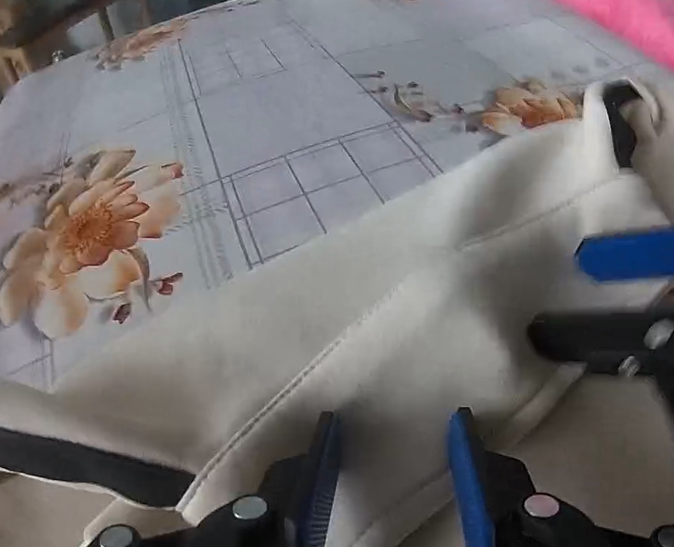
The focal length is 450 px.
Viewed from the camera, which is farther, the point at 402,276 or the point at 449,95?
the point at 449,95

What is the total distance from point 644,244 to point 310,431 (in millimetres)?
114

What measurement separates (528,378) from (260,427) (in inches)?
3.00

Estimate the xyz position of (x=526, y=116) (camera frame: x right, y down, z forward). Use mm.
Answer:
(107, -95, 235)

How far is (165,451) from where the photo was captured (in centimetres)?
11.5

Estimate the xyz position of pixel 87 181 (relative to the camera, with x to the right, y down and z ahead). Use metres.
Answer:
(-0.154, -0.058, 0.240)

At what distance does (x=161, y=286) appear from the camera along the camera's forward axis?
0.183 metres

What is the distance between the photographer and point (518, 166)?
0.172 metres

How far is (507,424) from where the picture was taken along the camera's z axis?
0.116m

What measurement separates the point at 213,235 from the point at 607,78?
281mm

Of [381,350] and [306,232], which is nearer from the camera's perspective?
[381,350]

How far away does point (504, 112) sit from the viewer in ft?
0.779

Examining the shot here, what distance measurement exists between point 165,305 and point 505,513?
0.496ft

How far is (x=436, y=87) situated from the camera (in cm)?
26.0

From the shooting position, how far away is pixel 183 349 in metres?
0.143

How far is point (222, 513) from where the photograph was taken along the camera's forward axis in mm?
74

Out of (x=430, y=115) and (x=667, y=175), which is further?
(x=430, y=115)

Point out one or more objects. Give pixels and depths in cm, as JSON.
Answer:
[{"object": "flowered bedsheet", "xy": [276, 92], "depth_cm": 27.0}]
